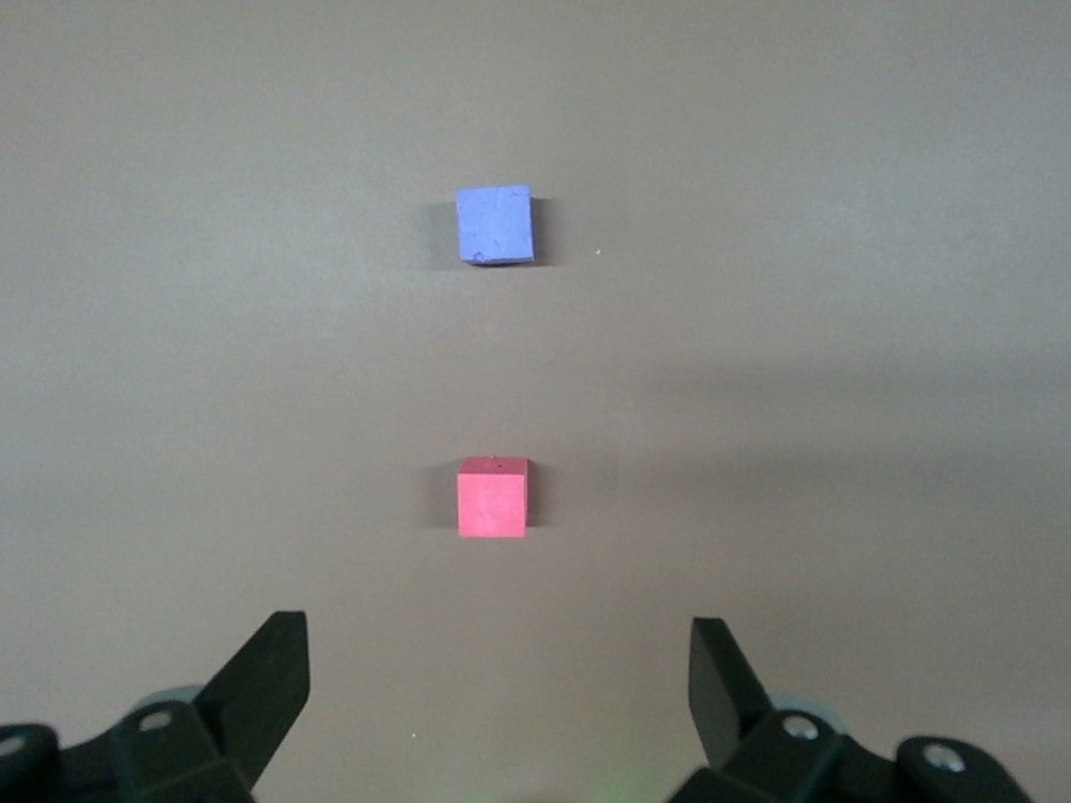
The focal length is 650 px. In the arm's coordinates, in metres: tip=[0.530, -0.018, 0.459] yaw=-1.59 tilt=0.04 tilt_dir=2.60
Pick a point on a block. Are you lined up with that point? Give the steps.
Block: pixel (492, 213)
Spot straight below the gripper: (539, 415)
Offset right in the picture ≈ -0.033 m
Offset up in the picture ≈ 0.178 m
Picture right, in the arm's axes = (cos(yaw), sin(yaw)) = (cos(-1.59), sin(-1.59)) = (-0.019, -1.000)
Picture up, in the arm's axes = (-sin(yaw), cos(yaw)) = (1.000, -0.019)
Move = offset right · picture right + offset up · picture up = -0.033 · (-0.019, -1.000) + 0.178 · (1.000, -0.019) = (0.179, 0.030) m
New position = tip + move = (0.530, -0.018) + (0.179, 0.030) = (0.709, 0.012) m
Length of the move = √(0.179² + 0.030²) = 0.181 m
Lined up (within 0.02 m)? 0.181 ≥ 0.02, so no
